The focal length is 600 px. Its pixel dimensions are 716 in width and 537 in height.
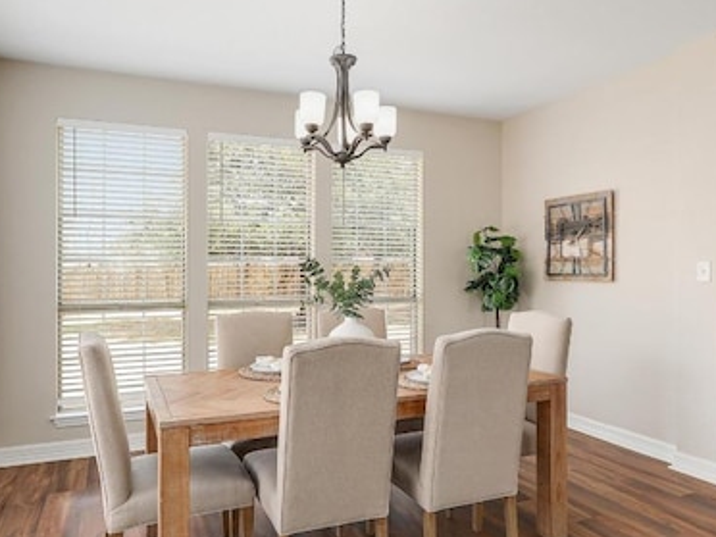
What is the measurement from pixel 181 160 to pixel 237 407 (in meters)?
2.62

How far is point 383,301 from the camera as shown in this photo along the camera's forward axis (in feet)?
16.7

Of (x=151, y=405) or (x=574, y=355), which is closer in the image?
(x=151, y=405)

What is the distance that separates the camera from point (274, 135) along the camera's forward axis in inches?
184

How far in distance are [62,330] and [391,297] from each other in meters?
2.57

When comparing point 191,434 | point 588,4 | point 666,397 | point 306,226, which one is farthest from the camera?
point 306,226

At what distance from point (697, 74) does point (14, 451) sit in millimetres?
5037

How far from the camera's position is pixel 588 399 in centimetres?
473

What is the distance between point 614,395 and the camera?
14.7 feet

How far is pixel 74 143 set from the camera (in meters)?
4.14

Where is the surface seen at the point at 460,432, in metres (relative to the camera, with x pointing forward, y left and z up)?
(2.35, -0.41, -0.66)

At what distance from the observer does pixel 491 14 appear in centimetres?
342

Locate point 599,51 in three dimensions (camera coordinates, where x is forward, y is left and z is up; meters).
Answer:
(3.98, -1.54, 1.38)

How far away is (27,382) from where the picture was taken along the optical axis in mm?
3956

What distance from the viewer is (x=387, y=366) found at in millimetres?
2174

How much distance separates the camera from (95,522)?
2957 mm

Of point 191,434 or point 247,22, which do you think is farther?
point 247,22

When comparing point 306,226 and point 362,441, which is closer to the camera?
point 362,441

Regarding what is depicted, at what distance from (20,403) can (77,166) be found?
1664 mm

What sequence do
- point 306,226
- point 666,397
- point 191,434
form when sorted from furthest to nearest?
point 306,226 → point 666,397 → point 191,434

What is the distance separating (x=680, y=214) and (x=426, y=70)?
1930 millimetres

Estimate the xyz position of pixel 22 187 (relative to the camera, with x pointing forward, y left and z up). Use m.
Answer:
(3.99, 2.25, 0.53)

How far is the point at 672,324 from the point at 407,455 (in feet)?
7.75
